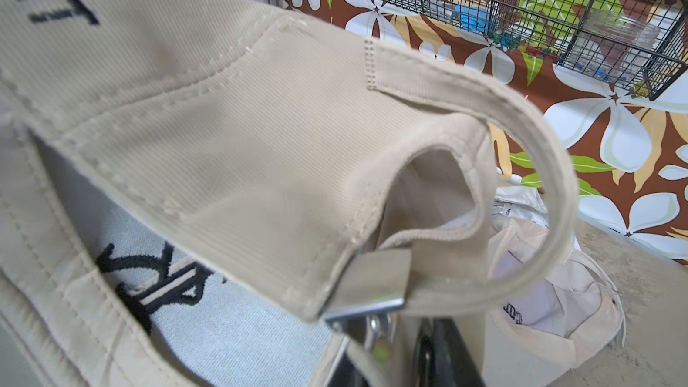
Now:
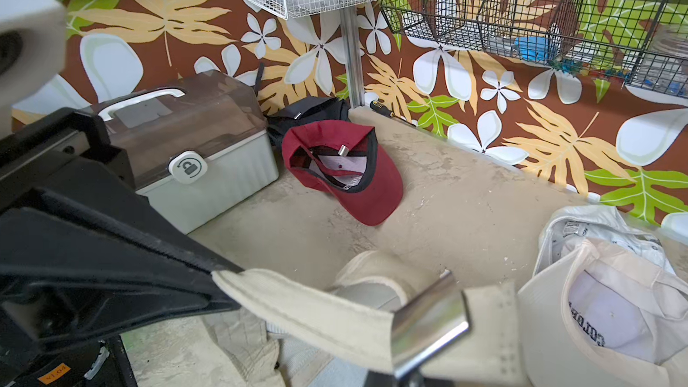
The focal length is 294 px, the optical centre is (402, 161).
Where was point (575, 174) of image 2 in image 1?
[502, 156]
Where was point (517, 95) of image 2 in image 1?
hidden
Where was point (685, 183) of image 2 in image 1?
[594, 168]
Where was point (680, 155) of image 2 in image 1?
[593, 141]
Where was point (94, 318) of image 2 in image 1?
moved
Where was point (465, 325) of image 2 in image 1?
moved
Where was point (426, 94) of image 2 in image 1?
hidden
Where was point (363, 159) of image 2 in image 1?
hidden
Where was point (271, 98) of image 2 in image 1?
hidden
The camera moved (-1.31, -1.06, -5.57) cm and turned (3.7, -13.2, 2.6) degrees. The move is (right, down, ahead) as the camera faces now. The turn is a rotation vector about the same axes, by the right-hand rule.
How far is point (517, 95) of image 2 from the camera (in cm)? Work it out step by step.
In image 1: hidden, so can't triangulate
Depth ≈ 66.1 cm
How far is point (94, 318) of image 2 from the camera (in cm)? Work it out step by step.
In image 1: it moved, so can't triangulate
Depth ≈ 12.3 cm
